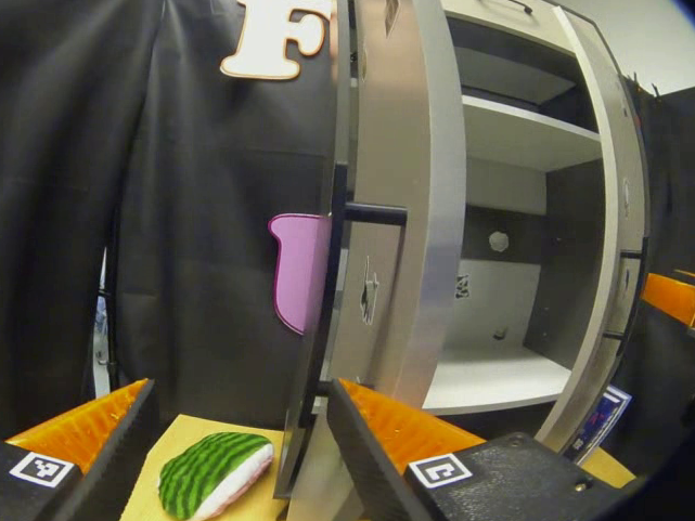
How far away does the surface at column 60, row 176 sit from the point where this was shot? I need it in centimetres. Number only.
34.7

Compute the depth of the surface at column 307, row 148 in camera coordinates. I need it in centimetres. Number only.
64.2

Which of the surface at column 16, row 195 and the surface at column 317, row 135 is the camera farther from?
surface at column 317, row 135

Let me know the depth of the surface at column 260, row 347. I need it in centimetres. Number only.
68.6

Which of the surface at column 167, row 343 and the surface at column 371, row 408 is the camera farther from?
surface at column 167, row 343

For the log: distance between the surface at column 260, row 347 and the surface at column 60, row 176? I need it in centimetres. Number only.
52.9

